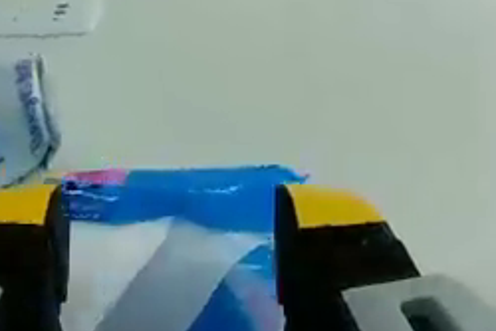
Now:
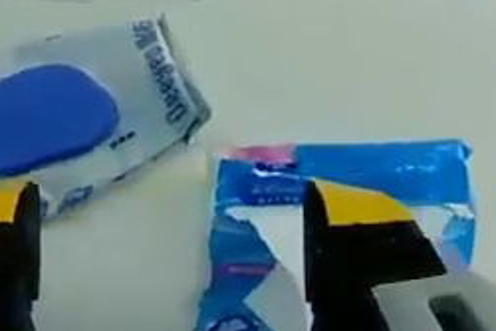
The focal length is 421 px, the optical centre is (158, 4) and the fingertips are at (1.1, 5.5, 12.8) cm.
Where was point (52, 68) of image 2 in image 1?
out of view
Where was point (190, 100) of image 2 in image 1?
[45, 130]
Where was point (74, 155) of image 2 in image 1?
out of view
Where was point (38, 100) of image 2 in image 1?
out of view
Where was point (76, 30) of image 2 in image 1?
out of view
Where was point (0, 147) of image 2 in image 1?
out of view
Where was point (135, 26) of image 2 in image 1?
[17, 65]
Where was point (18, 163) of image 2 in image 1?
out of view
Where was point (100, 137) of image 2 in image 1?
out of view
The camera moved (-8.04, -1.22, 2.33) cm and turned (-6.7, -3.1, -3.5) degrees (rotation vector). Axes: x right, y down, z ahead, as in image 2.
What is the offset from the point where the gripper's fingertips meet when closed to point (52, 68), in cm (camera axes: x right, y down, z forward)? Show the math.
Same point in image 1: out of view, so can't triangulate
Estimated depth: about 28.9 cm
Right of the camera: about -7.5 cm
Down from the camera: about 4.6 cm
From the fingertips = (right, down, depth) - fingertips = (-7.5, 4.6, 28.9) - (1.1, 5.5, 12.8) = (-8.6, -0.9, 16.1) cm
Between the fingers? no
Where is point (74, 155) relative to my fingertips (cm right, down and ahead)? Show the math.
Same point in image 1: out of view, so can't triangulate
Estimated depth: about 24.0 cm
Right of the camera: about -5.1 cm
Down from the camera: about 9.2 cm
From the fingertips = (right, down, depth) - fingertips = (-5.1, 9.2, 24.0) - (1.1, 5.5, 12.8) = (-6.2, 3.7, 11.2) cm
Between the fingers? no
